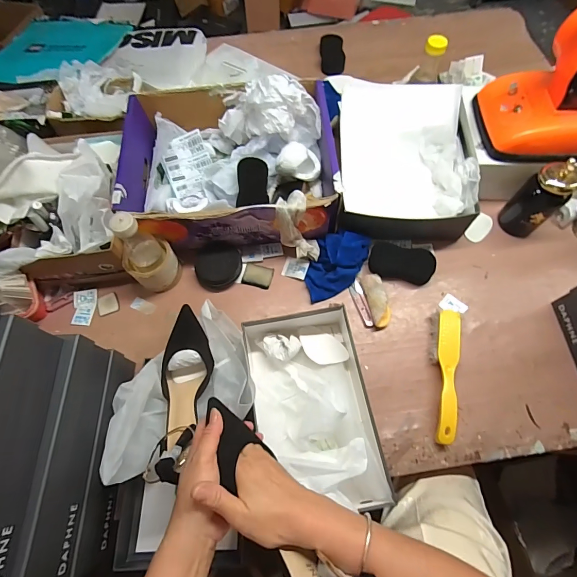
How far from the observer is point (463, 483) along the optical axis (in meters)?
0.563

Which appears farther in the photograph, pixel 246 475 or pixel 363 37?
pixel 363 37

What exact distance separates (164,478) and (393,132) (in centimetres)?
76.6

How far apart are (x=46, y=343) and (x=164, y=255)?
0.894 ft

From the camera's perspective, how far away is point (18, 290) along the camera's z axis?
0.634 metres

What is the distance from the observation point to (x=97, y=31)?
101.6cm

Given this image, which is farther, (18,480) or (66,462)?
(66,462)

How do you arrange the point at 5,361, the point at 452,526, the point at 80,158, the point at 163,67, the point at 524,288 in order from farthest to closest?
the point at 163,67, the point at 524,288, the point at 80,158, the point at 452,526, the point at 5,361

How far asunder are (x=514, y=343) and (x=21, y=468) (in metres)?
0.767

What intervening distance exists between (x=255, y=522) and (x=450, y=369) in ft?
1.360

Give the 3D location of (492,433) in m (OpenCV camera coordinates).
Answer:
(0.342, 0.242, 0.581)

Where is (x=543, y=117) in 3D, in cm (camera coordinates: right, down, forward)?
(45.6, -30.6, 61.9)

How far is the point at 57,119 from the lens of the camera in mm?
737

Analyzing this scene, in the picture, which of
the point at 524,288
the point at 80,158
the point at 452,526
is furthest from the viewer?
the point at 524,288

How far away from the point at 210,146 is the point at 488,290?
67.1 centimetres

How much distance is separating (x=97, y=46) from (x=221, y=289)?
83.9 cm

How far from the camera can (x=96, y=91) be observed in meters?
0.801

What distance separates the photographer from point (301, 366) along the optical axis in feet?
1.971

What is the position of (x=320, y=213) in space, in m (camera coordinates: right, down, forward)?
(0.060, -0.141, 0.650)

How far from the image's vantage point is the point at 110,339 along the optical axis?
26.45 inches

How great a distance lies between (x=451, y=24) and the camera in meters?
0.999

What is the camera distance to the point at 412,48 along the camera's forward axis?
40.42 inches

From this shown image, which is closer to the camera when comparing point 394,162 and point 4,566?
point 4,566
